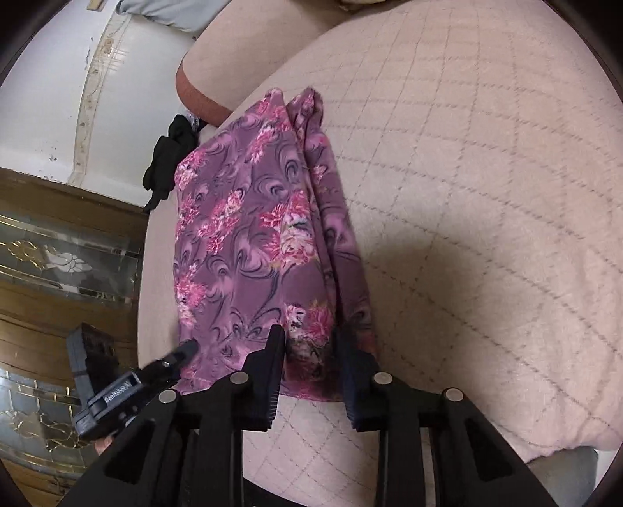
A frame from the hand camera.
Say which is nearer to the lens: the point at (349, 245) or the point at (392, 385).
point at (392, 385)

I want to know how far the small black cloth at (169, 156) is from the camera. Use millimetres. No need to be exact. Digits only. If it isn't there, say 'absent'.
592

